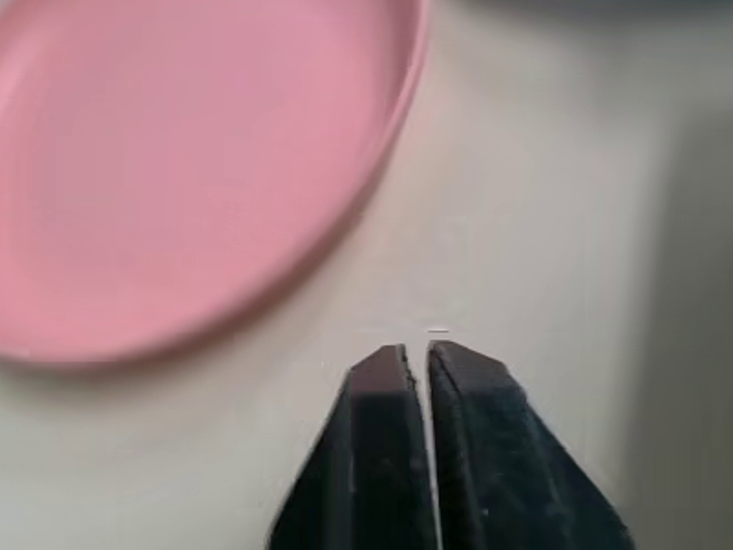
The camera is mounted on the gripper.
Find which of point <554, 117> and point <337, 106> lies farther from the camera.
That's point <337, 106>.

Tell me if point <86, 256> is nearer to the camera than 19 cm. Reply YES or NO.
NO

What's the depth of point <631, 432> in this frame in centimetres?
Looks like 14.6 cm.

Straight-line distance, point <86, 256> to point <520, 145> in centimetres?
About 14.5 cm apart.

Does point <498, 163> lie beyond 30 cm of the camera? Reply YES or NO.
NO

